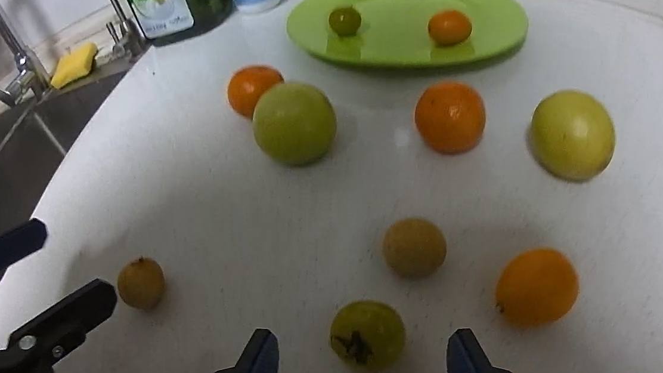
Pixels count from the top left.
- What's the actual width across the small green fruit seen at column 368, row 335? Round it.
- Around 3 cm across.
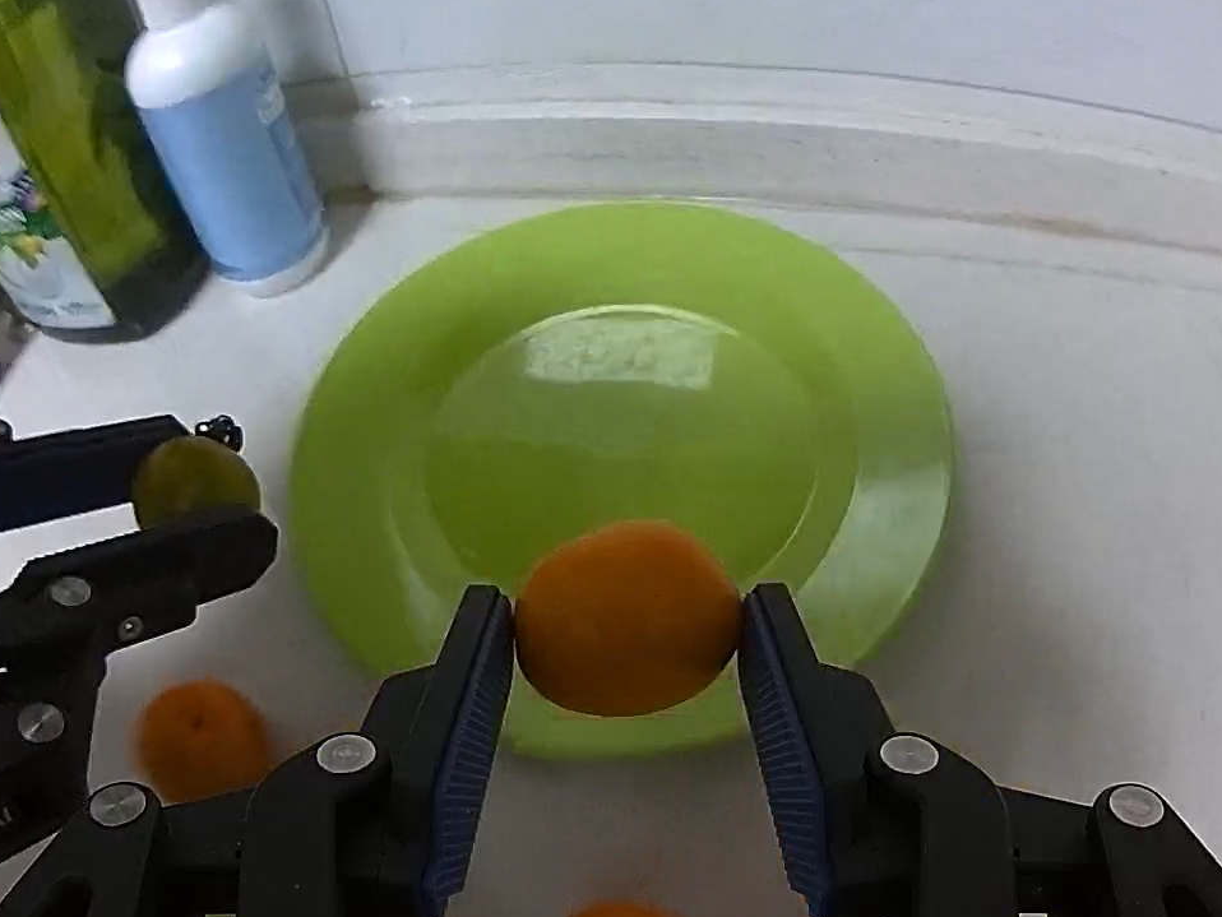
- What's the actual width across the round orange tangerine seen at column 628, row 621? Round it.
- Around 3 cm across.
